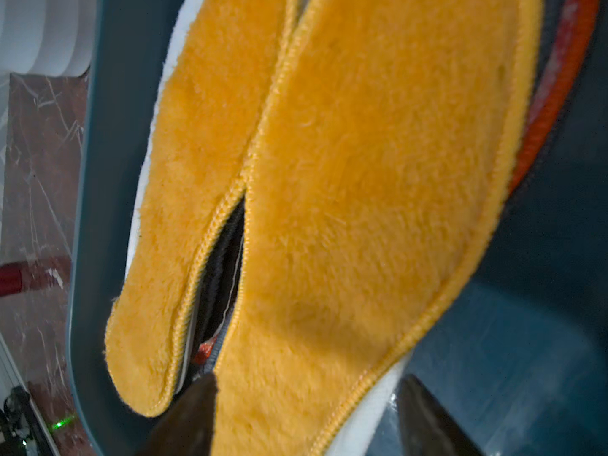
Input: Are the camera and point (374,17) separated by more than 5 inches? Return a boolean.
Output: false
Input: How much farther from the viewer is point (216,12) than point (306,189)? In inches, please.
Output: My estimate is 0.9 inches.
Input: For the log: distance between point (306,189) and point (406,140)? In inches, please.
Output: My estimate is 1.3 inches.
